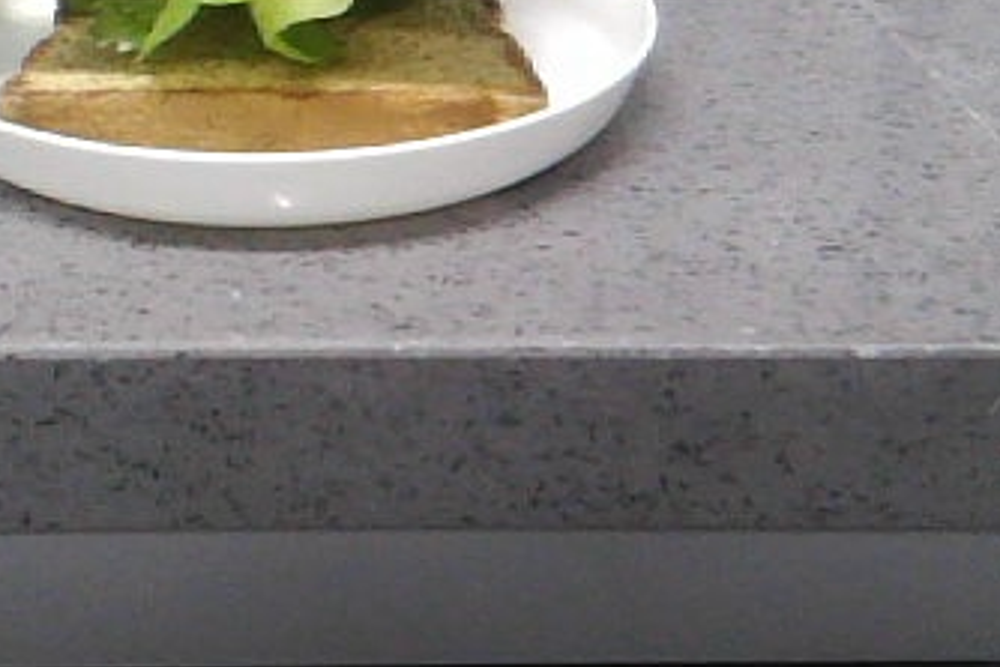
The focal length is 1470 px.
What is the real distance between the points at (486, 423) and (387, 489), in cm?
2.3
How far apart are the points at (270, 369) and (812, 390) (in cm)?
9.6
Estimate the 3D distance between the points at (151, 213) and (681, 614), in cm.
13.8
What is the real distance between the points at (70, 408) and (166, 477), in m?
0.022
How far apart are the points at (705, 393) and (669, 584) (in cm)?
6.3
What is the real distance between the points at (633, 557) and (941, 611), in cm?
6.8
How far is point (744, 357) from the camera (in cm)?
25.9
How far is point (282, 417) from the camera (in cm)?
26.3
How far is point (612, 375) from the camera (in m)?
0.259
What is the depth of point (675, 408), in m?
0.262
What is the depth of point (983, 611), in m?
0.307
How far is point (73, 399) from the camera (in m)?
0.261
